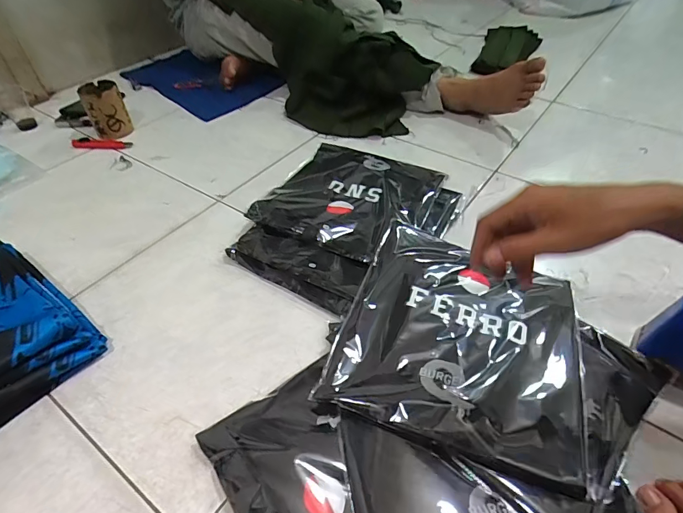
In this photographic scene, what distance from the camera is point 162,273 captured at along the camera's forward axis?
2.168 ft

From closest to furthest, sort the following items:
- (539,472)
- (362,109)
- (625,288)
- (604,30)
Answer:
1. (539,472)
2. (625,288)
3. (362,109)
4. (604,30)

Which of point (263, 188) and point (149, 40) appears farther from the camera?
point (149, 40)

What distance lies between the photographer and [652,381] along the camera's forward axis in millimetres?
506

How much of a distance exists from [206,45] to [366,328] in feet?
3.388

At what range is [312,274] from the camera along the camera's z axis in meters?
0.628

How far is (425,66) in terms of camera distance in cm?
96.3

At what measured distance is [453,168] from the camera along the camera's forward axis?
2.848ft

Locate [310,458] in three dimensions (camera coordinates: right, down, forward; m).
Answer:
(-0.034, 0.219, 0.445)

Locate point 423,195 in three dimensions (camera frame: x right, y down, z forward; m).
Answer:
(0.151, -0.113, 0.761)

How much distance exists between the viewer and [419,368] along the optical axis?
48.5 centimetres

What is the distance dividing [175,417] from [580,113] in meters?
1.230

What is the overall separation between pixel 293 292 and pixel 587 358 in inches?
15.98

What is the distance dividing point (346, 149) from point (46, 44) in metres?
0.860

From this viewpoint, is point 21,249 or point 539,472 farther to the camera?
point 21,249

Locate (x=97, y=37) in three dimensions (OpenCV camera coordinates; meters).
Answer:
(-0.704, -0.632, 1.189)

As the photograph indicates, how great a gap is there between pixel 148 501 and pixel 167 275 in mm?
328

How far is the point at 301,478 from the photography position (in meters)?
0.425

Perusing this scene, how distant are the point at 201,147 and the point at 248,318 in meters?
0.500

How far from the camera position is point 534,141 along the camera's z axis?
3.650 ft

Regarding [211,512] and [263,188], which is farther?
[263,188]

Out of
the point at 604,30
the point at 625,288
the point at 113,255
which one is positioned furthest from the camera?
the point at 604,30

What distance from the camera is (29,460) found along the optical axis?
0.463 meters
